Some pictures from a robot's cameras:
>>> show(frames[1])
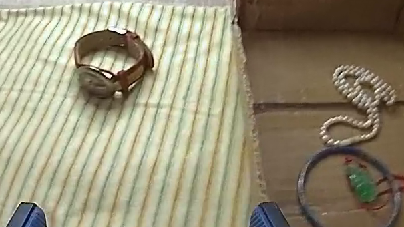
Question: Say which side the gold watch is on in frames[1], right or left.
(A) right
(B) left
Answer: (B)

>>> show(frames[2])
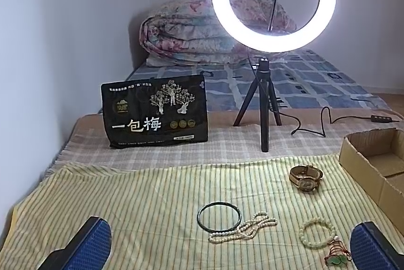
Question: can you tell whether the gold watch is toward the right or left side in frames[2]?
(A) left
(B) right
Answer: (B)

